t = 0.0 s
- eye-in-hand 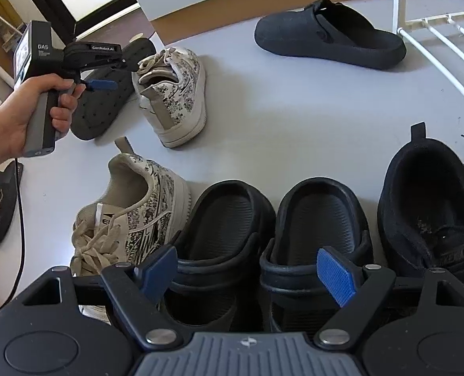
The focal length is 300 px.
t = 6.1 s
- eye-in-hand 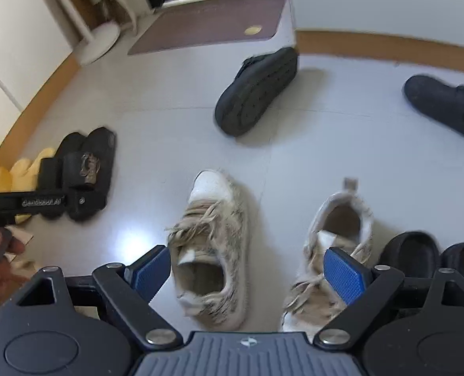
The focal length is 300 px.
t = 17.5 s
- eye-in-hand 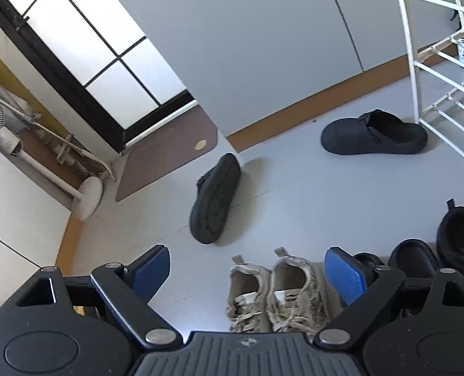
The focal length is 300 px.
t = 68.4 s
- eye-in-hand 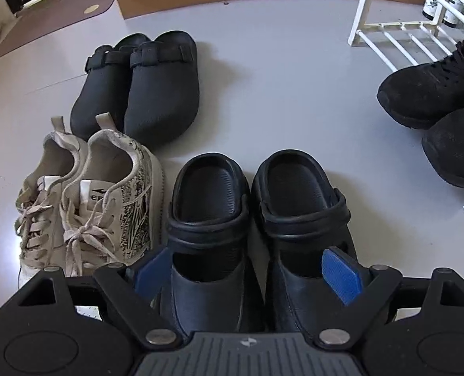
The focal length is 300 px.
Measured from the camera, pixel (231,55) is 21 in away.
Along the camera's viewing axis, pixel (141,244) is 13 in out.
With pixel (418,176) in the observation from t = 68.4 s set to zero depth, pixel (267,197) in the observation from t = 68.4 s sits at -2 in.
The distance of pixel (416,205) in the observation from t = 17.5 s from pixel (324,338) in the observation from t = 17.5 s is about 25 in.
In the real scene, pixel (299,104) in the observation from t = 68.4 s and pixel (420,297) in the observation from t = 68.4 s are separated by 17 in, point to point.
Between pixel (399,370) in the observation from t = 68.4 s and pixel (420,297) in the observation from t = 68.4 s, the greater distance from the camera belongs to pixel (420,297) in the observation from t = 68.4 s.
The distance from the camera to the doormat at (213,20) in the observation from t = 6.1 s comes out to 40 in.
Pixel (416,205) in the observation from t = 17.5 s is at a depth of 22 in.
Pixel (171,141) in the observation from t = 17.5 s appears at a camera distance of 54 in.
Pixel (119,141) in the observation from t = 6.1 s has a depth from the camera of 30 in.
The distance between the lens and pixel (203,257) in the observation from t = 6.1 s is 16 in.
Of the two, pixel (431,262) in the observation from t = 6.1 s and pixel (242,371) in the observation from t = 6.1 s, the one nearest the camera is pixel (242,371) in the observation from t = 6.1 s.
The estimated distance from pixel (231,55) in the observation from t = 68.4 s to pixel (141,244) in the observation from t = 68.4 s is 16 in.
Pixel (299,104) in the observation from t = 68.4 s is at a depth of 18 in.
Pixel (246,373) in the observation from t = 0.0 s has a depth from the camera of 2 in.
